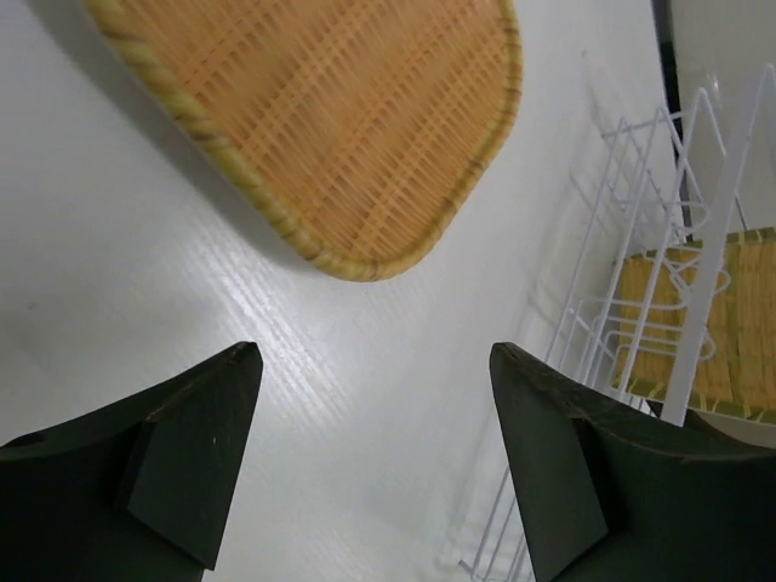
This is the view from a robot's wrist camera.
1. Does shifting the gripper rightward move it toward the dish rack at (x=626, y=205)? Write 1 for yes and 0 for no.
1
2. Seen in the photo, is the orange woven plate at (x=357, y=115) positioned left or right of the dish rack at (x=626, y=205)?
left
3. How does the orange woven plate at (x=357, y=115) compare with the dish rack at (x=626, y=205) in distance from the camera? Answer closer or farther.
closer
